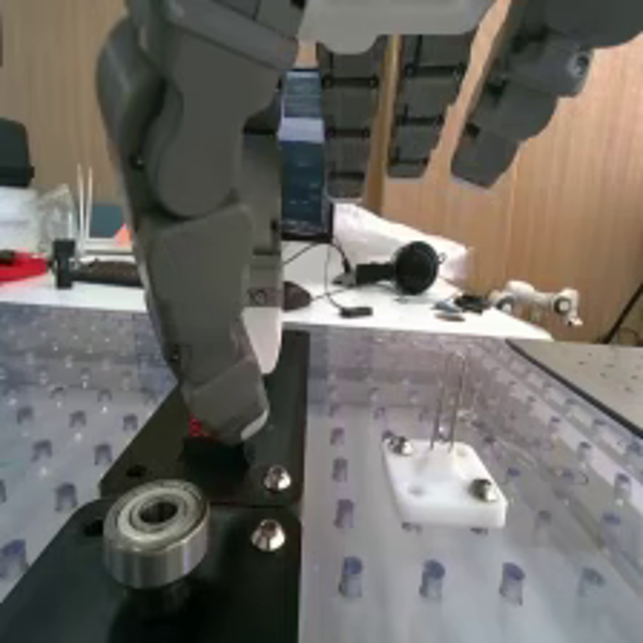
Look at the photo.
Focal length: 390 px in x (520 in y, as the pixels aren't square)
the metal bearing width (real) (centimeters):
2
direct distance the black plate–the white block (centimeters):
7
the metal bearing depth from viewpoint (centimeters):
9
